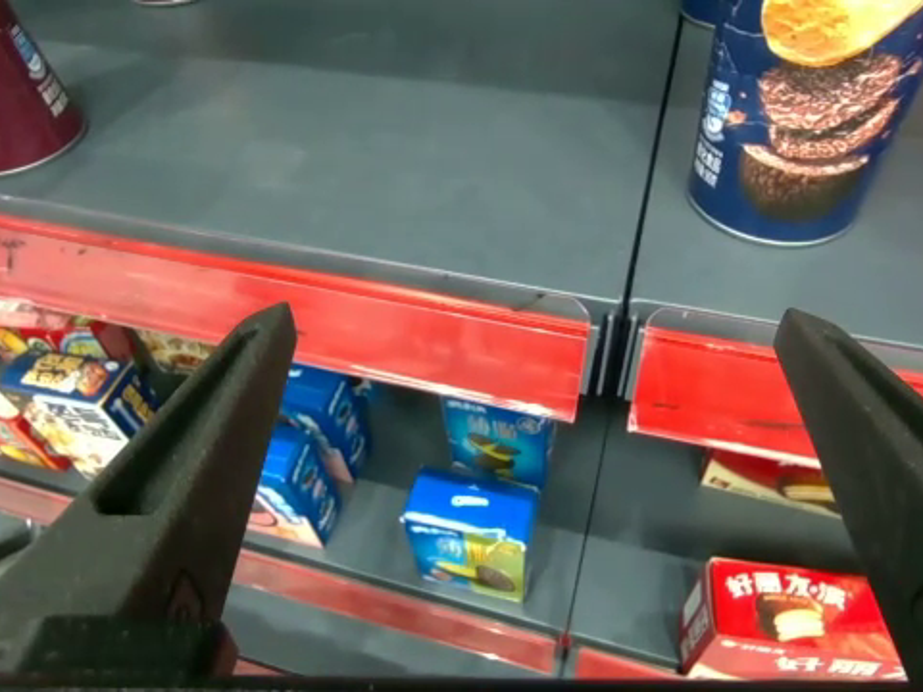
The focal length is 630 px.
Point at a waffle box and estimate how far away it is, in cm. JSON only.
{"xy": [470, 516], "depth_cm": 45.0}
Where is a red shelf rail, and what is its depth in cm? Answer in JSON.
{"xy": [714, 396], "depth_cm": 21.5}
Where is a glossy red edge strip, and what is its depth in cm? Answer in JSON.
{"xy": [431, 621], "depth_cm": 52.7}
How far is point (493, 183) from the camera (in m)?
0.271
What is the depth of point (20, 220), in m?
0.279
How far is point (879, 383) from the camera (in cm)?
9.8
